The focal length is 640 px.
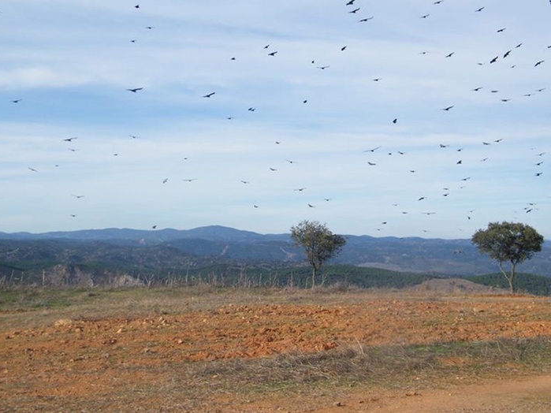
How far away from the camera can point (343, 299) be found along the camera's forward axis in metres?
27.1

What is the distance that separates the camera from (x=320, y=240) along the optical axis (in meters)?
39.0

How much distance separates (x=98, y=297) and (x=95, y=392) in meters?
20.2

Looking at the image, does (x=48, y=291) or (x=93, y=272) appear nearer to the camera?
(x=48, y=291)

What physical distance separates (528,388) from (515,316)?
9.84 metres

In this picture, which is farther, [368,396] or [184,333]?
[184,333]

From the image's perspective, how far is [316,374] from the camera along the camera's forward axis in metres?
11.5

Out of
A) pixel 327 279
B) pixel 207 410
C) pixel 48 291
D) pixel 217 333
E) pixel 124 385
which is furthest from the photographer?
pixel 327 279

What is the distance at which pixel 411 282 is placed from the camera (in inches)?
2617

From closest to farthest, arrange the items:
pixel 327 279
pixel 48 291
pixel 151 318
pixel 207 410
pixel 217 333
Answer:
pixel 207 410, pixel 217 333, pixel 151 318, pixel 48 291, pixel 327 279

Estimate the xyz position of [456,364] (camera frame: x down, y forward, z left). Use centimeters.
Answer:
(304, 1250, -348)

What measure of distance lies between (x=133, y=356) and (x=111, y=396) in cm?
347

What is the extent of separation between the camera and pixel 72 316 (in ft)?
67.6

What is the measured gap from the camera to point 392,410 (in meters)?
9.31

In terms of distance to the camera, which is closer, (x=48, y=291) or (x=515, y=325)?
(x=515, y=325)

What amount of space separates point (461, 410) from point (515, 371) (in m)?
3.25

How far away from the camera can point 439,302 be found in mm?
25755

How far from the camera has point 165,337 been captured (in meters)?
16.0

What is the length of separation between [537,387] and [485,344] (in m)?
3.16

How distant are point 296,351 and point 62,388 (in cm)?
446

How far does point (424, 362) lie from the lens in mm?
12337

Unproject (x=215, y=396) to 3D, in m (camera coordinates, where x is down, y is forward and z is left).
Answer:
(3.05, 10.26, 0.96)

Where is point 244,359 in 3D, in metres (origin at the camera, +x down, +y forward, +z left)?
(3.09, 12.95, 0.62)
